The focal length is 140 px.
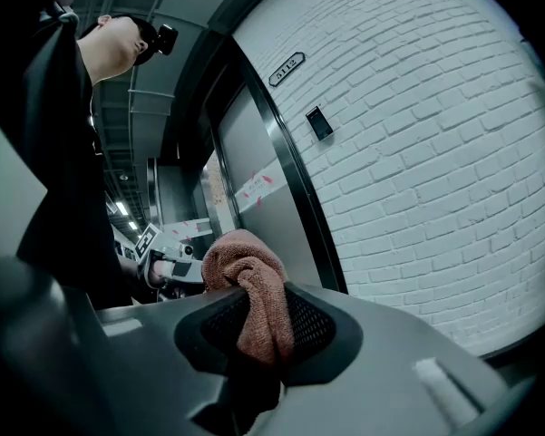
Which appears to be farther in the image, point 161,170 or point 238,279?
point 161,170

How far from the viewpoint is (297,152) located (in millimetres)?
595

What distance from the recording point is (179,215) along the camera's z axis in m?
1.860

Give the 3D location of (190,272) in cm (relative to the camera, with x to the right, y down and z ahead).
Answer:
(-10.4, 6.9, 15.3)

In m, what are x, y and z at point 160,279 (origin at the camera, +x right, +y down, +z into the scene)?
(-0.165, 0.091, 0.160)

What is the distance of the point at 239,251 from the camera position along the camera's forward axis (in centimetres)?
10.4

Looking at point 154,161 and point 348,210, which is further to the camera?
point 154,161

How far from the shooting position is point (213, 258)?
0.335ft

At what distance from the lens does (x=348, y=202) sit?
0.488m

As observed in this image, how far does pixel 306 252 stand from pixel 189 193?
2.109 m

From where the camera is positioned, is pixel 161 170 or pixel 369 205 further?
pixel 161 170

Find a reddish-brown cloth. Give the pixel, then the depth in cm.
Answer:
(253, 296), 9.2 cm

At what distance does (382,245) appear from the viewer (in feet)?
1.368

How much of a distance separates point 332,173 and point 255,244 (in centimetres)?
52.1

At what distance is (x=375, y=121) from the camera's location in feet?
1.183

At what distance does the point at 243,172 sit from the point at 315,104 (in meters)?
0.884

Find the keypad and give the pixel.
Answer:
(319, 124)

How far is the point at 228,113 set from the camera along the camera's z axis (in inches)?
53.53

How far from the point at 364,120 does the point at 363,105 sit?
0.064 meters
